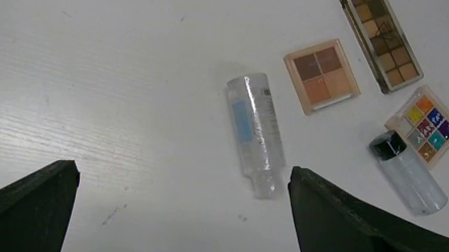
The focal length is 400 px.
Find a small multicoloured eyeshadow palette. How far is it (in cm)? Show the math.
Pixel: (424, 122)
Opposite edges: (404, 104), (448, 147)
Span in the image = sqrt((448 - 404)^2 + (147 - 104)^2) = 62 px
True span: about 7.2 cm
Depth = focal length * true span / span in the image = 400 * 7.2 / 62 = 46.5 cm
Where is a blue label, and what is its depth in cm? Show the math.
Pixel: (244, 130)
Opposite edges: (238, 101), (246, 141)
Span in the image = sqrt((246 - 238)^2 + (141 - 101)^2) = 41 px
True span: about 4.0 cm
Depth = focal length * true span / span in the image = 400 * 4.0 / 41 = 39.0 cm
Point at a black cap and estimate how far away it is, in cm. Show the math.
Pixel: (388, 144)
Opposite edges: (374, 155), (401, 137)
Span in the image = sqrt((401 - 374)^2 + (155 - 137)^2) = 32 px
True span: about 3.2 cm
Depth = focal length * true span / span in the image = 400 * 3.2 / 32 = 40.0 cm
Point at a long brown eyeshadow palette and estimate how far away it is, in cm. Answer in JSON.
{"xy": [395, 67], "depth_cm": 44.8}
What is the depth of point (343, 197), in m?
0.109
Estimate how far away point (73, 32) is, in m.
0.388
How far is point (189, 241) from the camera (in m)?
0.380
